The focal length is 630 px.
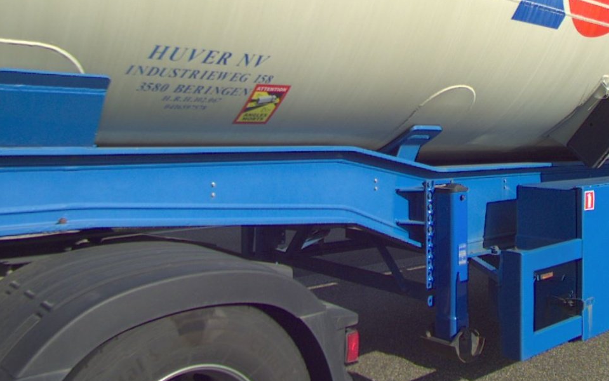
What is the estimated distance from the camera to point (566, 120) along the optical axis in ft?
13.6

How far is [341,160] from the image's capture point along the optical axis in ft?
10.0

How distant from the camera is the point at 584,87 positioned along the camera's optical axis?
12.7 ft

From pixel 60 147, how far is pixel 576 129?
330 cm

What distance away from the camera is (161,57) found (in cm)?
215

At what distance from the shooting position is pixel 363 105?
2925 millimetres

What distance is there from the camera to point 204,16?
83.7 inches

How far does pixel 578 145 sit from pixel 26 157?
3.31m

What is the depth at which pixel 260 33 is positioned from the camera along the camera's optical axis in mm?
2289

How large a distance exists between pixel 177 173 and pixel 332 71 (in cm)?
75

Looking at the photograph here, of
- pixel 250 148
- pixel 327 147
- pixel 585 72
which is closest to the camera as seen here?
pixel 250 148

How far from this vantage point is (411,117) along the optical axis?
3229 mm

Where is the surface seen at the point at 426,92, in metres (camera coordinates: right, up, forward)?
(0.60, 0.47, 3.08)

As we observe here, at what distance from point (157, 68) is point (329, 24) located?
70cm

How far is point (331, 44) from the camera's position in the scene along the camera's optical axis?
98.7 inches

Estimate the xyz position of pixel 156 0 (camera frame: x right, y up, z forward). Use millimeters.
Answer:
(-470, 580, 1977)

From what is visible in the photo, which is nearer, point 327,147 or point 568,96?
point 327,147

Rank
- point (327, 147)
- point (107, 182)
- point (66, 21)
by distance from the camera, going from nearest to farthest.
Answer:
point (66, 21), point (107, 182), point (327, 147)

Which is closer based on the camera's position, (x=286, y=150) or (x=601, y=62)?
(x=286, y=150)

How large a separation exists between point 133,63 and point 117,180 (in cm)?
46

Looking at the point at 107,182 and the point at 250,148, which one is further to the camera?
the point at 250,148

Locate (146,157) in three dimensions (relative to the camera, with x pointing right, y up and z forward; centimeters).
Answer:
(-61, 13, 244)

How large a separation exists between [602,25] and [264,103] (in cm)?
217
